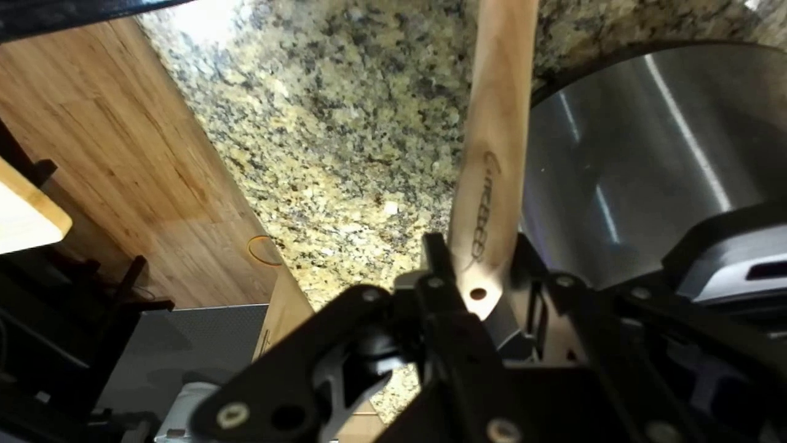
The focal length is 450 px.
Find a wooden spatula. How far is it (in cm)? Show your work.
Pixel: (487, 199)
Edge pixels: (463, 153), (524, 161)
Span in pixels = √((524 − 463)² + (161 − 153)²) = 62 px
Real span ≈ 2.0 cm
Distance = focal length × real span ÷ span in pixels = 450 × 2.0 ÷ 62 = 14.5 cm
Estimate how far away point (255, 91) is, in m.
0.327
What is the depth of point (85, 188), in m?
1.712
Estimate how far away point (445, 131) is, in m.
0.340
